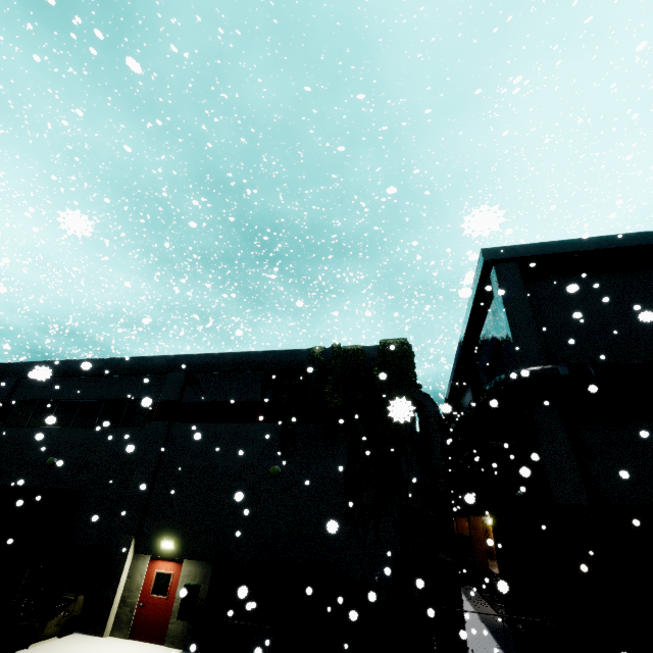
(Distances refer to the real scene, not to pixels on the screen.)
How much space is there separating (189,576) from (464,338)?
1916cm

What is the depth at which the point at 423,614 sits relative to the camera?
972 cm

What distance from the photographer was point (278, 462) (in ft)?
43.4

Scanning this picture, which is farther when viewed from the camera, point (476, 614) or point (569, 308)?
point (476, 614)

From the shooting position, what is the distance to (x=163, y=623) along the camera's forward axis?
37.3ft

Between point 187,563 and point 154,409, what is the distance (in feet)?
22.4

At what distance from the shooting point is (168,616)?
37.6 feet

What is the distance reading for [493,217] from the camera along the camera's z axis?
4.66ft

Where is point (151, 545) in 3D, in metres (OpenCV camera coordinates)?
(-6.82, 8.54, 12.73)

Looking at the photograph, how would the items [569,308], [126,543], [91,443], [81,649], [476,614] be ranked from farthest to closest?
[476,614], [91,443], [569,308], [126,543], [81,649]

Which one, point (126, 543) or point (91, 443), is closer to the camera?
point (126, 543)

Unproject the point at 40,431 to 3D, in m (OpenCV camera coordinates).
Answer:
(-14.70, 5.37, 16.77)

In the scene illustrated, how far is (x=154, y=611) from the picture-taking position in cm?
1162

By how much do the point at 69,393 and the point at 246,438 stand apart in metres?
11.0

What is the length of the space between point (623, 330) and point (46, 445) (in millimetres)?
26676

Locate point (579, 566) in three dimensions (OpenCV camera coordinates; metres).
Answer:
(7.41, 7.05, 9.59)

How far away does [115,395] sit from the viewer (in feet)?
55.2

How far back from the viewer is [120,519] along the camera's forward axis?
13.3 meters

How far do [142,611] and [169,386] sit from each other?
8569 mm

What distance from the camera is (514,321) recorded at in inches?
543

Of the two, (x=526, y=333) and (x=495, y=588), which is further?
(x=495, y=588)

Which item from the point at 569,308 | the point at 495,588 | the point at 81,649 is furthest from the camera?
the point at 495,588

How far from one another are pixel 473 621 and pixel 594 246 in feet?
64.8
